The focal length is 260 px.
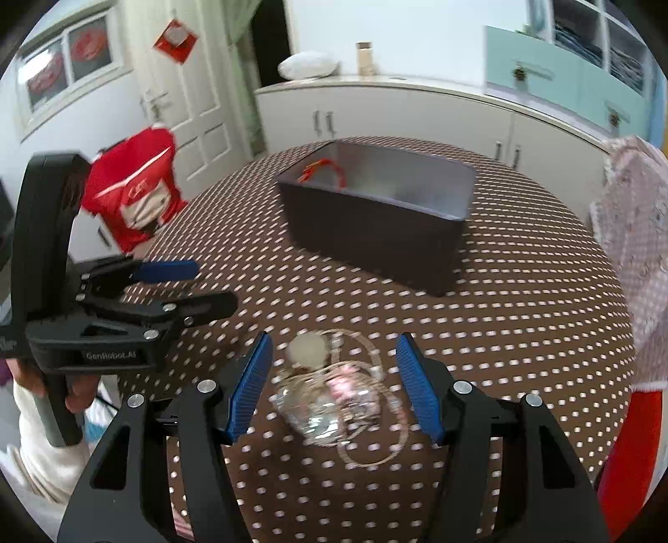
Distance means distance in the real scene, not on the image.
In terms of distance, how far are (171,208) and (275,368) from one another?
94.0 cm

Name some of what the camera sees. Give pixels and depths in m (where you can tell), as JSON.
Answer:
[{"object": "open metal tin", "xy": [378, 222], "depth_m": 0.158}, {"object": "red bracelet", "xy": [330, 165]}]

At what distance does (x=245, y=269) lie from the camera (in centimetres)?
21.3

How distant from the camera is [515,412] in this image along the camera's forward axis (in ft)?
0.195

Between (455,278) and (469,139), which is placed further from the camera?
(469,139)

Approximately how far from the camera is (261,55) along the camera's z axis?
1666 millimetres

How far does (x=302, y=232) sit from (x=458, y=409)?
0.172m

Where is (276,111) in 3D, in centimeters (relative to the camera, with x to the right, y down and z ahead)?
(-27.5, -77.1, 104.4)

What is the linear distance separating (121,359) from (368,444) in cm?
12.8

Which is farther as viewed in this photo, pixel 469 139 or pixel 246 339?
pixel 469 139

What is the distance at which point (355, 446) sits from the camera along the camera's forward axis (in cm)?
11.5

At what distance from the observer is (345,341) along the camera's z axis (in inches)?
6.30

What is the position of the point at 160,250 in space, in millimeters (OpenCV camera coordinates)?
(-200, -25, 250)

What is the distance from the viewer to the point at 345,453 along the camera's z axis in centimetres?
11.2

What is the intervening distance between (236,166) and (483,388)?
2.382 m

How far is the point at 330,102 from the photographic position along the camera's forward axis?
89.6cm

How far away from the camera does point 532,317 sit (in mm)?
150

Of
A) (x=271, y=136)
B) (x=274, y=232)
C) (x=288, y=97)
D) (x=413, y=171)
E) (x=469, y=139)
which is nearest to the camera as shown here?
(x=413, y=171)
